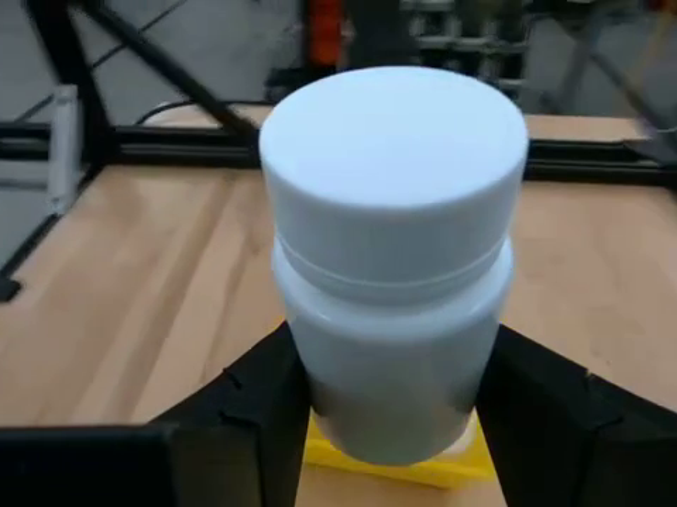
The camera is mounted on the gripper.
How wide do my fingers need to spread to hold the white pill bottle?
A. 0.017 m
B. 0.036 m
B
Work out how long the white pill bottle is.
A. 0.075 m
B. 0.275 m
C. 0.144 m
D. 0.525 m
A
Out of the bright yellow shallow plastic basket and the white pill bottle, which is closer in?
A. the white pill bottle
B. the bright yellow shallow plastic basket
A
